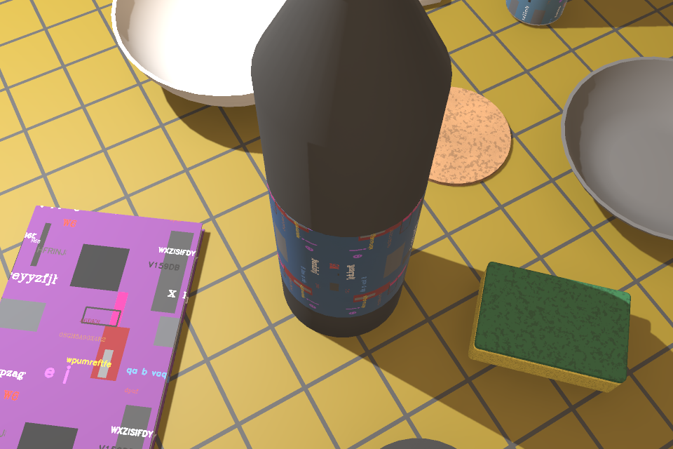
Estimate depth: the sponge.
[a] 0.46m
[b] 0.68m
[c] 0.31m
a
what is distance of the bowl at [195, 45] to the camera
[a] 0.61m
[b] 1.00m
a
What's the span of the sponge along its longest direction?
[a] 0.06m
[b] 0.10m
b
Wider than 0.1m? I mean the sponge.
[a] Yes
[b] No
b
